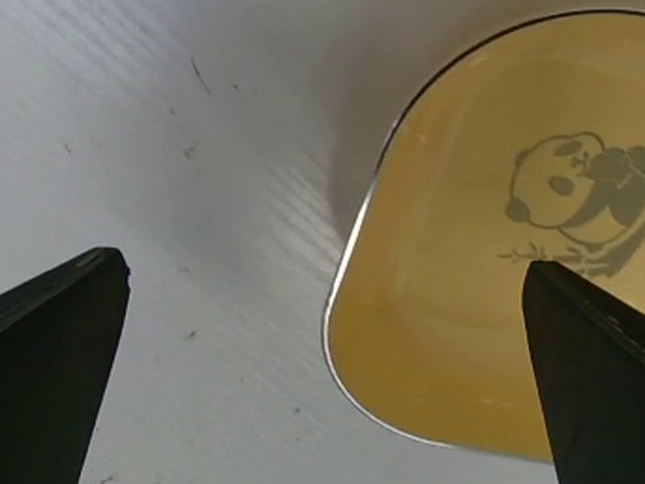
<question>Give the depth of pixel x=539, y=102 relative to the camera.</question>
<answer>19.6 cm</answer>
<question>Nearer to camera: pixel x=115, y=391, or the yellow dish at x=634, y=216?</question>
<answer>The yellow dish at x=634, y=216</answer>
<question>What's the range from the camera to pixel x=203, y=456?</question>
<answer>29.6 cm</answer>
<question>Estimate the camera's range to pixel x=499, y=314.</question>
<answer>24.2 cm</answer>
